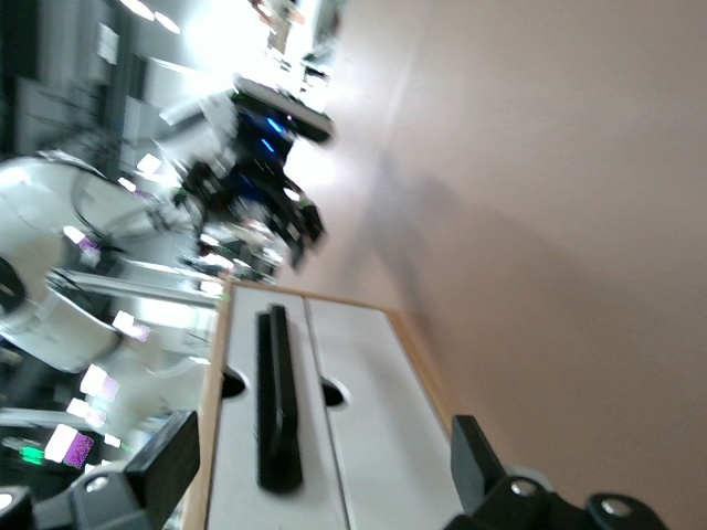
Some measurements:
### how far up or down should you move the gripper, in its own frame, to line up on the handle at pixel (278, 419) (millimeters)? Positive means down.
46

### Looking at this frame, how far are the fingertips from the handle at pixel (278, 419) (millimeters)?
113

